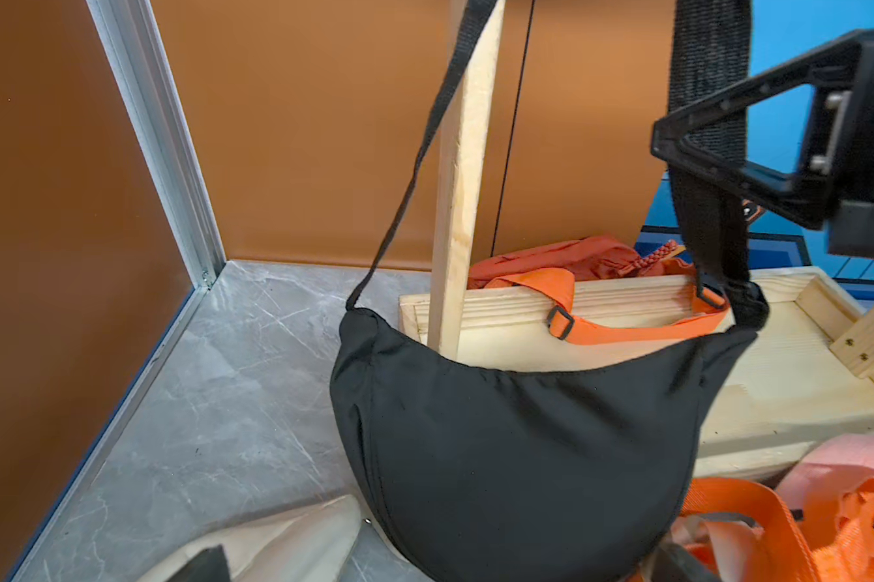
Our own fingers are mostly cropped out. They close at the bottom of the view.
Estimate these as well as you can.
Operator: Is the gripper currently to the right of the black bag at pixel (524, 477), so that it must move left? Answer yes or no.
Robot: no
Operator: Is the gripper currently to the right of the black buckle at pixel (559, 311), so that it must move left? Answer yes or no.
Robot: no
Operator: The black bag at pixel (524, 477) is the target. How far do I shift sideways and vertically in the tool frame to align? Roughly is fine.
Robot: right: 5 centimeters; down: 13 centimeters
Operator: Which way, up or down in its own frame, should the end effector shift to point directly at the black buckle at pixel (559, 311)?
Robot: down
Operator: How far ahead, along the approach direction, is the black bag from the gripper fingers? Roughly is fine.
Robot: 16 centimeters
